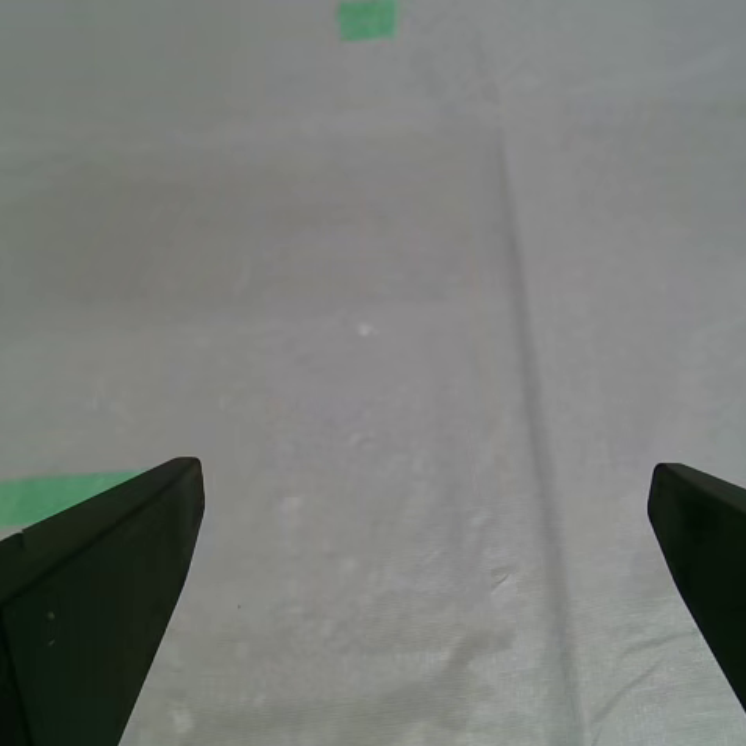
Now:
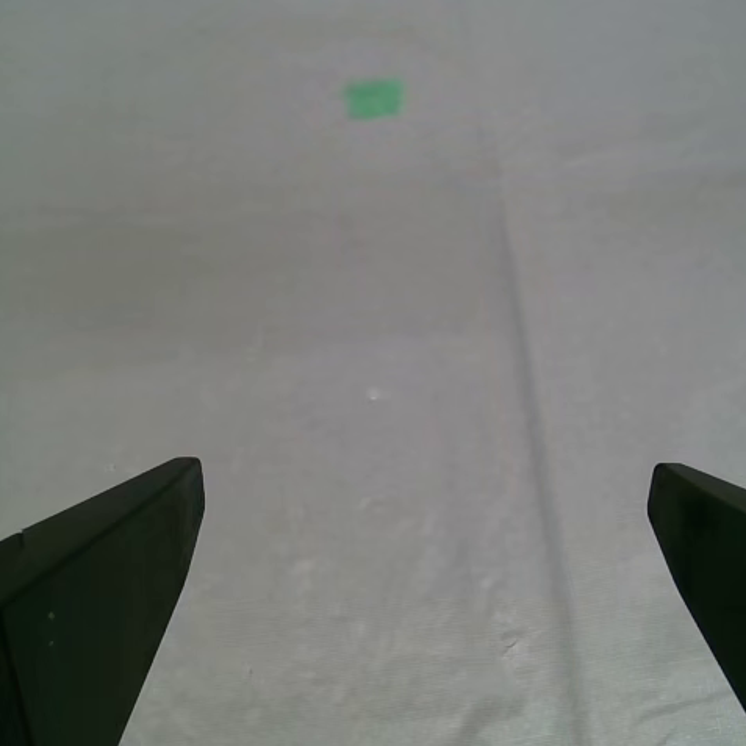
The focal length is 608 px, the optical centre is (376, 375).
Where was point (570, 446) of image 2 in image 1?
[564, 384]
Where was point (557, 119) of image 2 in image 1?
[560, 44]
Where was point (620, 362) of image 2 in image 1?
[618, 299]
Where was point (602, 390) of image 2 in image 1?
[599, 328]
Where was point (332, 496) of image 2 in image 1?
[322, 433]
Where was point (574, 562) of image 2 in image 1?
[566, 500]
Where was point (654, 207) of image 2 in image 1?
[659, 139]
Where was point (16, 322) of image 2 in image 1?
out of view
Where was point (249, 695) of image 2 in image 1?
[238, 628]
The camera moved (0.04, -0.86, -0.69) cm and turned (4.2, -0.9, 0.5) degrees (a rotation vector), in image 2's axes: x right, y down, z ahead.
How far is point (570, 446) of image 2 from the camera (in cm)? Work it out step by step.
Match in image 1: (564, 384)
Lens distortion: small
With the camera's turn undone = (564, 384) rotated by (-4.2, 0.9, -0.5) degrees = (576, 427)
Shift in y = 427 - 446 = -19 px
Pixels from centre = 427 - 375 = 52 px
Depth = (focal length * move down - pixels from centre * move ahead) / shift = (608 * (-0.86) - 52 * (-0.69)) / (-19) = (-522.88 - (-35.88)) / (-19) = -487 / (-19) = 25.6 cm
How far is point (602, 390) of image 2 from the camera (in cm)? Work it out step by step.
Match in image 1: (599, 328)
Lens distortion: small
With the camera's turn undone = (599, 328) rotated by (-4.2, 0.9, -0.5) degrees = (609, 371)
Shift in y = 371 - 390 = -19 px
Pixels from centre = 371 - 375 = -4 px
Depth = (focal length * move down - pixels from centre * move ahead) / shift = (608 * (-0.86) - (-4) * (-0.69)) / (-19) = (-522.88 - 2.76) / (-19) = -525.64 / (-19) = 27.7 cm
